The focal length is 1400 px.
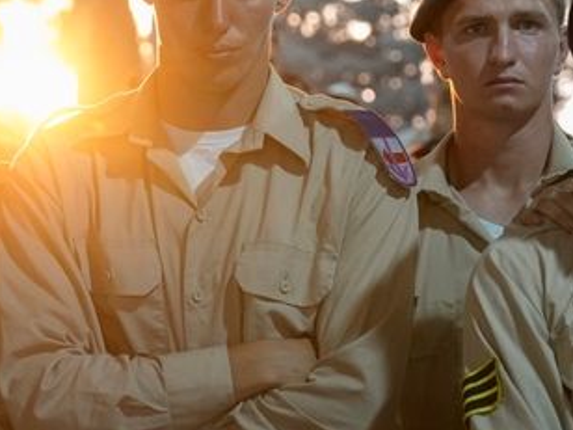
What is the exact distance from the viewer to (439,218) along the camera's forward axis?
10.7 feet

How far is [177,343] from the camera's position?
282cm

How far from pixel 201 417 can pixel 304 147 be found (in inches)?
24.4

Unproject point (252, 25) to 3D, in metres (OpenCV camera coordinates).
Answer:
(-0.07, -0.39, 2.91)

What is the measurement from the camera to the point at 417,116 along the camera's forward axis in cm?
2180

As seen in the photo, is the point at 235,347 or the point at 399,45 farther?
the point at 399,45

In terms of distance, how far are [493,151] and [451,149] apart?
0.50 ft

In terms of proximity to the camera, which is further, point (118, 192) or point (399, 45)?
point (399, 45)

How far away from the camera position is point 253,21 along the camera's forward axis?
9.56 ft

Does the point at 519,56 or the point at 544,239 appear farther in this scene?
the point at 519,56

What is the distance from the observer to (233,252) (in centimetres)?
282

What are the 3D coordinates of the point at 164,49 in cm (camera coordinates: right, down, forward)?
(-25, -35, 295)

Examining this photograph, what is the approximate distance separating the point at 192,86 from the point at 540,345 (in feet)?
3.17

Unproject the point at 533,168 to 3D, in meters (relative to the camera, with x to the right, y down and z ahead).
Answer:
(0.60, -0.11, 3.37)

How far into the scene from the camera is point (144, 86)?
3.04m

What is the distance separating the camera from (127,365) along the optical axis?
269cm

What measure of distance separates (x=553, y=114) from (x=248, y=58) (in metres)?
0.92

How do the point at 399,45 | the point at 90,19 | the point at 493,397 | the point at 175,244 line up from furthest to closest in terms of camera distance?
the point at 399,45, the point at 90,19, the point at 175,244, the point at 493,397

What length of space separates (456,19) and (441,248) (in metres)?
0.58

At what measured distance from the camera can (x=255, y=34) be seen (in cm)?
292

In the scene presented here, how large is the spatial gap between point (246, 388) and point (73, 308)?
1.28ft

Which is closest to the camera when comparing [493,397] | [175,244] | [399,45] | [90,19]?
[493,397]

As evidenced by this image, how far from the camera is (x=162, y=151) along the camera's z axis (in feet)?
9.58
